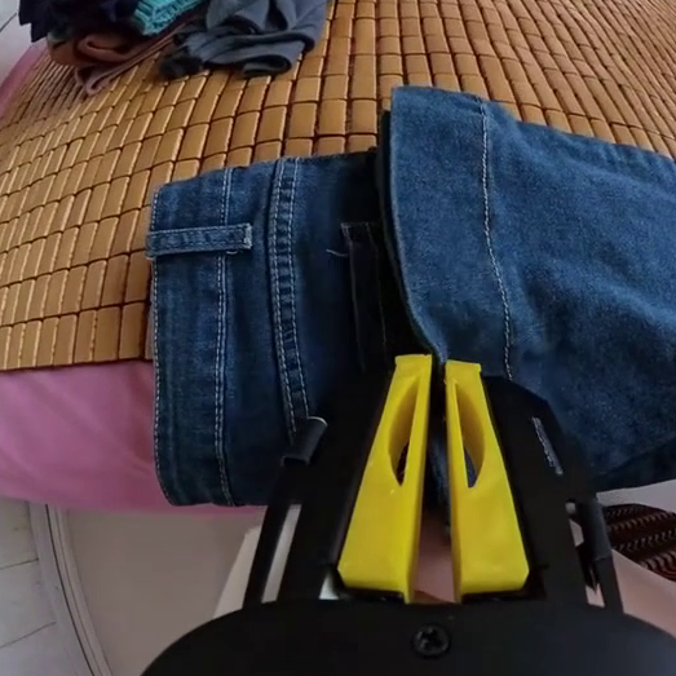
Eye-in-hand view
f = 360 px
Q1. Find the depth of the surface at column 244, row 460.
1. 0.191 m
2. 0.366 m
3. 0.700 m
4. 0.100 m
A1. 1.

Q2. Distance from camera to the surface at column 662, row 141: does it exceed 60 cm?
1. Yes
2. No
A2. 2.

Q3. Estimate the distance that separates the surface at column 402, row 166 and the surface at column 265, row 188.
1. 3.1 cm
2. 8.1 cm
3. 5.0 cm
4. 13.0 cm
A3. 2.

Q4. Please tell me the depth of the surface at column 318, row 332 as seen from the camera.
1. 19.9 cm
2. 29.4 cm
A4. 1.

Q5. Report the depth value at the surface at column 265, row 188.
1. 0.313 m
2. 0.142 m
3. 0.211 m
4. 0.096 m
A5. 3.

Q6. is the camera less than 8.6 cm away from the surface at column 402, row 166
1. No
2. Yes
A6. 1.

